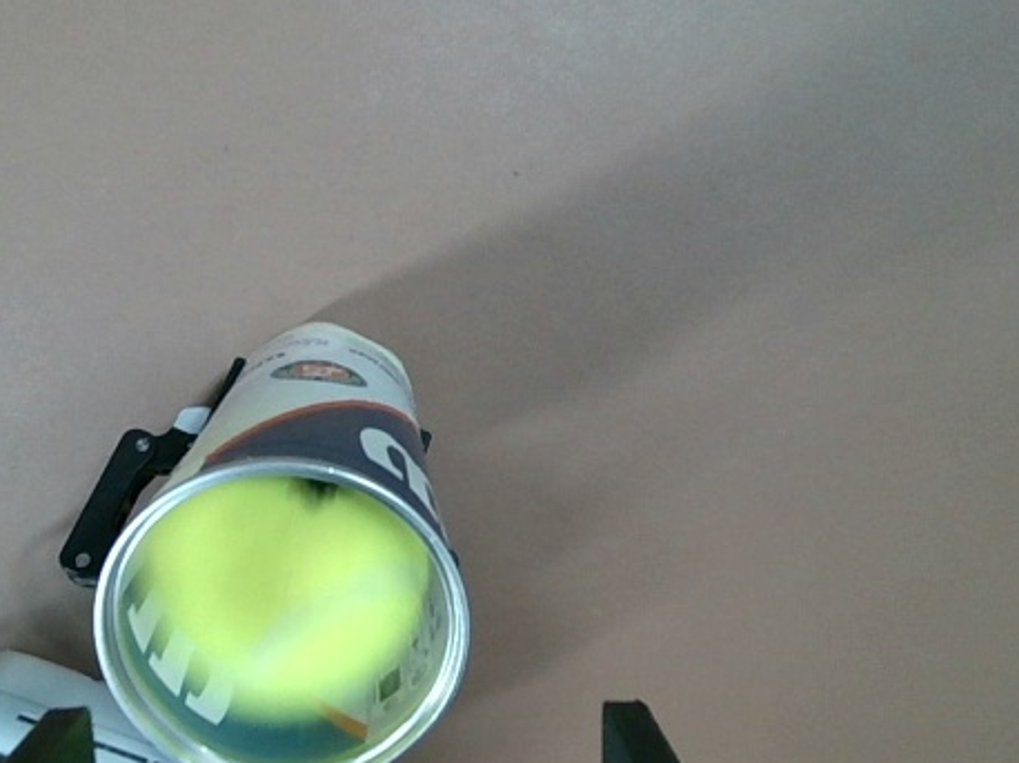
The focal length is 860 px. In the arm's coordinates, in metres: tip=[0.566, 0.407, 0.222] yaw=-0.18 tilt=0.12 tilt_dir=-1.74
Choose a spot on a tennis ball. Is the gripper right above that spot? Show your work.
Tennis ball: pixel (292, 579)
Spot straight below the gripper: (360, 617)
Error right in the picture: about -0.015 m
Error up in the picture: about 0.010 m
Picture right, in the arm's axes = (cos(yaw), sin(yaw)) = (cos(-0.18), sin(-0.18)) = (0.984, -0.179)
Picture up, in the arm's axes = (-sin(yaw), cos(yaw)) = (0.179, 0.984)
Move = error right * picture right + error up * picture up = -0.015 * (0.984, -0.179) + 0.010 * (0.179, 0.984) = (-0.013, 0.013) m
New position = tip + move = (0.566, 0.407) + (-0.013, 0.013) = (0.553, 0.420) m
Length of the move = sqrt((-0.013)^2 + 0.013^2) = 0.018 m
Lined up (within 0.02 m)? 0.018 < 0.02, so yes
